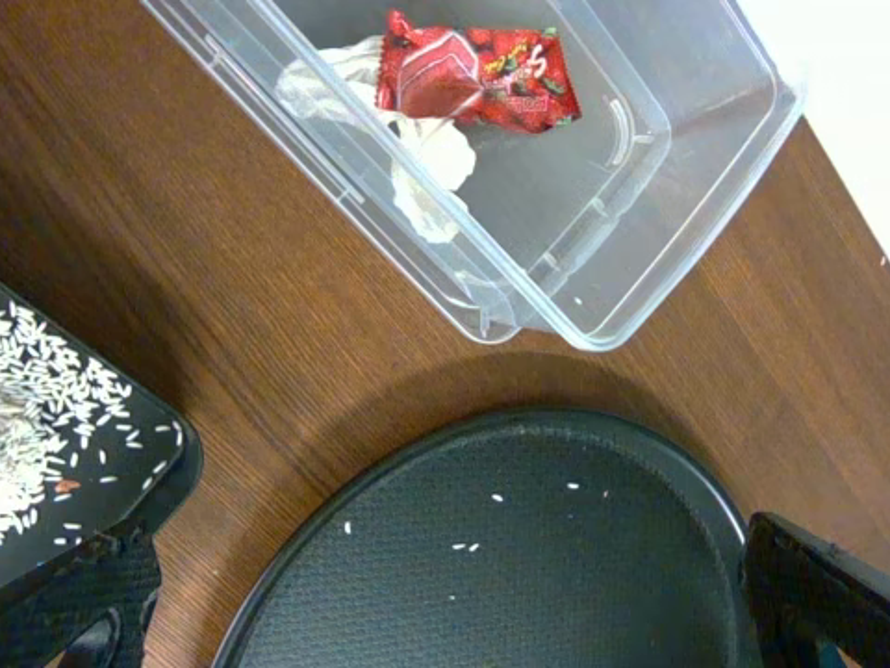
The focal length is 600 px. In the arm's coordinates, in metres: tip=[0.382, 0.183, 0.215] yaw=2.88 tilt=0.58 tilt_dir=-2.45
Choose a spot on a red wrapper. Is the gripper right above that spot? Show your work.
Red wrapper: pixel (479, 75)
Going straight down, the gripper lands at: (295, 403)
Error right in the picture ≈ 0.086 m
Error up in the picture ≈ 0.168 m
Picture right, in the arm's axes = (cos(yaw), sin(yaw)) = (cos(2.88), sin(2.88)) = (-0.966, 0.259)
Picture up, in the arm's axes = (-sin(yaw), cos(yaw)) = (-0.259, -0.966)
Move = error right · picture right + error up · picture up = 0.086 · (-0.966, 0.259) + 0.168 · (-0.259, -0.966) = (-0.127, -0.140) m
Goal = tip + move = (0.382, 0.183) + (-0.127, -0.140) = (0.255, 0.043) m
Length of the move = √((-0.127)² + (-0.140)²) = 0.189 m
Lined up (within 0.02 m)? 0.189 ≥ 0.02, so no
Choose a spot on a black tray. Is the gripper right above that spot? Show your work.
Black tray: pixel (115, 535)
Going straight down, the gripper lands at: (295, 403)
Error right in the picture ≈ -0.048 m
Error up in the picture ≈ 0.004 m
Picture right, in the arm's axes = (cos(yaw), sin(yaw)) = (cos(2.88), sin(2.88)) = (-0.966, 0.259)
Picture up, in the arm's axes = (-sin(yaw), cos(yaw)) = (-0.259, -0.966)
Move = error right · picture right + error up · picture up = -0.048 · (-0.966, 0.259) + 0.004 · (-0.259, -0.966) = (0.045, -0.016) m
Goal = tip + move = (0.382, 0.183) + (0.045, -0.016) = (0.427, 0.167) m
Length of the move = √(0.045² + (-0.016)²) = 0.048 m
Lined up (within 0.02 m)? 0.048 ≥ 0.02, so no
